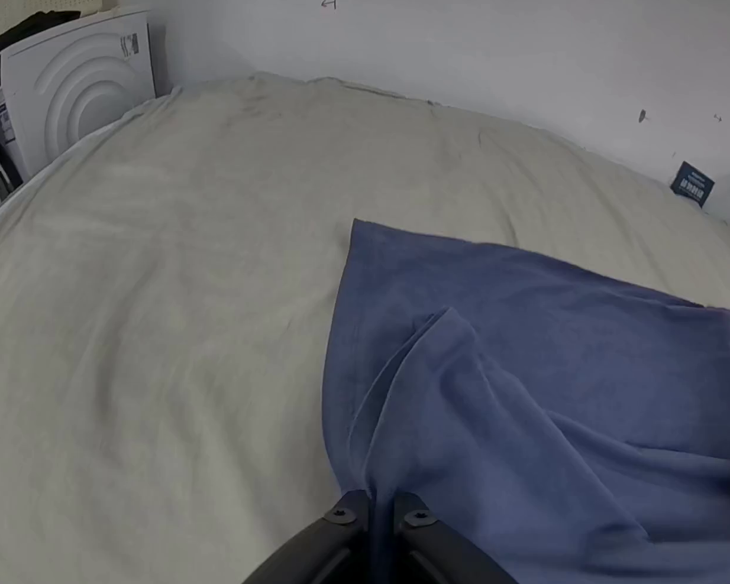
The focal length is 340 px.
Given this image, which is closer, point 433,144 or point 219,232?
point 219,232

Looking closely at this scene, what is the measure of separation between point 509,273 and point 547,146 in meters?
0.60

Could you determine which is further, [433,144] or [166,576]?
[433,144]

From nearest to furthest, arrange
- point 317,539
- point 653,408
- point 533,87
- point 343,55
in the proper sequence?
point 317,539
point 653,408
point 533,87
point 343,55

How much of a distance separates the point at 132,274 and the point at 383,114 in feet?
1.85

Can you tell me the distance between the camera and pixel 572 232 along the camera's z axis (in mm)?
376

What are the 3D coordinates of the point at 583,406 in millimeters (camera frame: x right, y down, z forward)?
(159, 78, 200)

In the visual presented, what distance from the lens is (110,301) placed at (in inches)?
9.48

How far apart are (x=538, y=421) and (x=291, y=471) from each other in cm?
14.7

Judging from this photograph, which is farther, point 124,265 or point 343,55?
point 343,55

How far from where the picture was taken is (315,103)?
668 millimetres

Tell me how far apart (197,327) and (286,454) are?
0.12 m

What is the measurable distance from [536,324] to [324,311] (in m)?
0.17

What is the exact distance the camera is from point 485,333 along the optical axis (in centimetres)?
23.5

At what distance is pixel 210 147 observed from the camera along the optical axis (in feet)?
1.50

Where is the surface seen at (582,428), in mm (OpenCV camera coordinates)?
(146, 87, 180)

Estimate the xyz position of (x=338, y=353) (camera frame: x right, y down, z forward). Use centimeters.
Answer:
(-1.7, 3.9, 21.4)

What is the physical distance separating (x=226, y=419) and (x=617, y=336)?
1.065 ft

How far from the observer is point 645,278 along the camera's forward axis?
1.106ft

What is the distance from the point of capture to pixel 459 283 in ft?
0.88

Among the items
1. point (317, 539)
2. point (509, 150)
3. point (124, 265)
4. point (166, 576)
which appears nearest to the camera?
point (317, 539)

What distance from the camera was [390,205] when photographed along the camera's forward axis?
1.179 feet

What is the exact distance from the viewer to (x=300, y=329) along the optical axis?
235 millimetres
